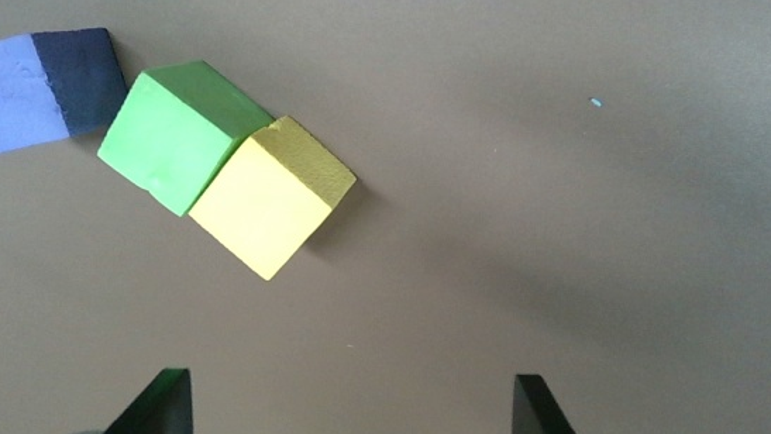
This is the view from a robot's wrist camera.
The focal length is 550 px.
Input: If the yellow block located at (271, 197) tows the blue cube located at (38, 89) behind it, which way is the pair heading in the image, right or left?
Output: right
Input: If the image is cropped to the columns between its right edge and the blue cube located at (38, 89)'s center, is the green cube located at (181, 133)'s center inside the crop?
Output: yes
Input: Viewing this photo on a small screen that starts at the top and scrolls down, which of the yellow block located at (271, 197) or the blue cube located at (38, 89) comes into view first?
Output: the blue cube
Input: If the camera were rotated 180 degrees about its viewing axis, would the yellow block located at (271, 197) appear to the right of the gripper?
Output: yes
